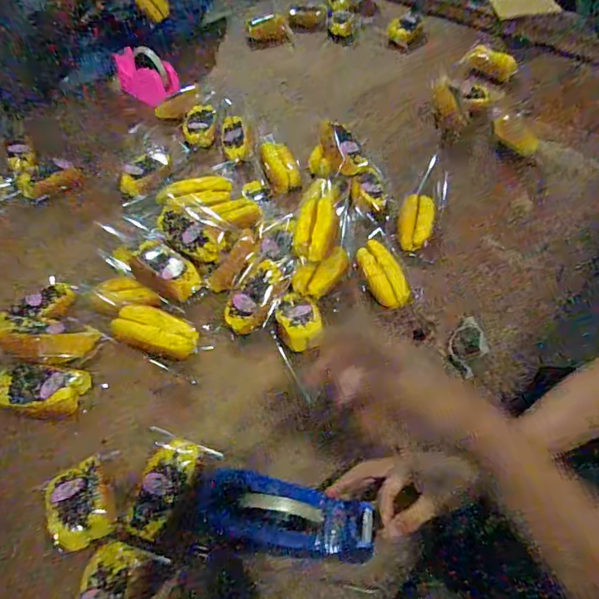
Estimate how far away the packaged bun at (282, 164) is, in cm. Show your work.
Opposite edges: (268, 140), (286, 193)
Real size ≈ 11.3 cm
Size in pixels = √((286 - 268)² + (193 - 140)²) = 56 px
Focal length ≈ 450 px
Distance = focal length · real size / size in pixels = 450 · 11.3 / 56 = 90.8 cm
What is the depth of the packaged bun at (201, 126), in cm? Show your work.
Opposite edges: (199, 104), (199, 148)
Real size ≈ 9.9 cm
Size in pixels = 148 - 104 = 44 px
Distance = focal length · real size / size in pixels = 450 · 9.9 / 44 = 101.2 cm
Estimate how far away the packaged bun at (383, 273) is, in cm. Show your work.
Opposite edges: (367, 241), (400, 307)
Real size ≈ 12.4 cm
Size in pixels = √((400 - 367)² + (307 - 241)²) = 74 px
Distance = focal length · real size / size in pixels = 450 · 12.4 / 74 = 75.4 cm
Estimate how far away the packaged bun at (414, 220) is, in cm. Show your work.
Opposite edges: (421, 194), (410, 252)
Real size ≈ 10.9 cm
Size in pixels = √((421 - 410)² + (252 - 194)²) = 59 px
Distance = focal length · real size / size in pixels = 450 · 10.9 / 59 = 83.1 cm
